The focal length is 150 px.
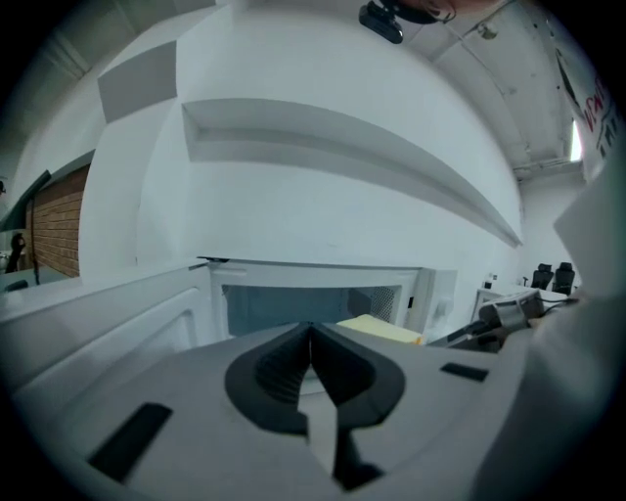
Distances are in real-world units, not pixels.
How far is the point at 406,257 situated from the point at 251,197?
2.396 ft

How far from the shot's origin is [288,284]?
0.181m

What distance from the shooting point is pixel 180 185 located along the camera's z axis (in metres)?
0.390

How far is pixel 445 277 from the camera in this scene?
21.8 cm

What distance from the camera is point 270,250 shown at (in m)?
0.509

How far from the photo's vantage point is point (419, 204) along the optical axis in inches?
26.15

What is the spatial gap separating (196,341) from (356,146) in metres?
0.773

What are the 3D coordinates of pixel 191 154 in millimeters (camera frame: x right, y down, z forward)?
(-457, -365, 401)

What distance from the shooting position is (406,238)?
648mm

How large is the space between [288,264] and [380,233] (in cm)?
54.9

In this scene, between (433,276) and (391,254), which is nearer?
(433,276)

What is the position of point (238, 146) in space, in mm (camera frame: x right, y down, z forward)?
(-284, -400, 459)

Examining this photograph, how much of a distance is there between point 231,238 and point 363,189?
21.84 inches

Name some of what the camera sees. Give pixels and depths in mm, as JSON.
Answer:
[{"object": "yellow food", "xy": [380, 330], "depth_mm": 196}]

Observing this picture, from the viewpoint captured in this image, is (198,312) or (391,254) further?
(391,254)

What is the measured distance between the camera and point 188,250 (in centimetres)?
43.8

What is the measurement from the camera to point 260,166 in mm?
486

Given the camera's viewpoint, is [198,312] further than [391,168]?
No
